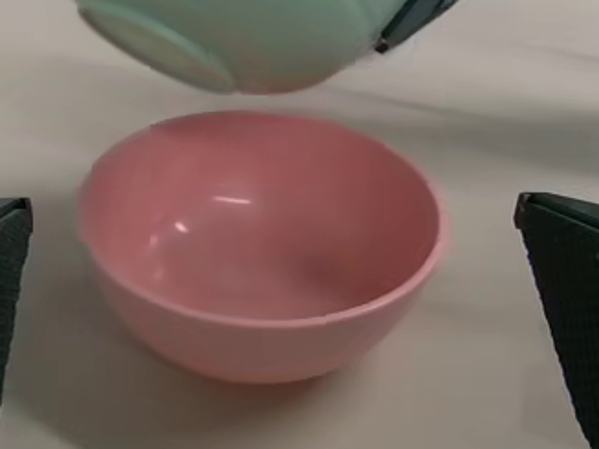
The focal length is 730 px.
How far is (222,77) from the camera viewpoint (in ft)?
0.79

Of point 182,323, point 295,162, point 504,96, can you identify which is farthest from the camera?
point 504,96

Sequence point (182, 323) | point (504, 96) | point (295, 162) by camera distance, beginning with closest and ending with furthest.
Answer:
point (182, 323), point (295, 162), point (504, 96)

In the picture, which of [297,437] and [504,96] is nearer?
[297,437]

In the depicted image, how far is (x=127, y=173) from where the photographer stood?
27.0 cm

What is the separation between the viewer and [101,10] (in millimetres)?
218

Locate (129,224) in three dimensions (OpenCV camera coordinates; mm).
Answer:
(-65, 0, 271)

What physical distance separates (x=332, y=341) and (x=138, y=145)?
0.11m

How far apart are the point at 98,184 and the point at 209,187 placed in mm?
64

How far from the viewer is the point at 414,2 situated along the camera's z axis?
24.9cm

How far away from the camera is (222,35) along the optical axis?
0.708 feet

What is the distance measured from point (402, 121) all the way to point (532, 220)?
0.995ft

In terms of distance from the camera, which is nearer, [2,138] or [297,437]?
[297,437]

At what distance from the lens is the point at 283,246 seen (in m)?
0.30

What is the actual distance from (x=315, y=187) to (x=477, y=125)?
0.14m

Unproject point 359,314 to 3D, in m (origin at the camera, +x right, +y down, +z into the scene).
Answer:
(0.016, 0.025, 0.208)

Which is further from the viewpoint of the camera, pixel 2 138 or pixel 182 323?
pixel 2 138

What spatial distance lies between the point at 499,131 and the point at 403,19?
0.562 ft

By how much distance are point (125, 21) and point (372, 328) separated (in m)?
0.12

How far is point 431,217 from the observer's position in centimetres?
25.0

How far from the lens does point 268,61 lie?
0.762 ft

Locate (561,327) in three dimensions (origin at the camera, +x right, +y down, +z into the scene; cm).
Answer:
(3.3, 1.3, 9.7)

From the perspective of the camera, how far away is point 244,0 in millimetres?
203
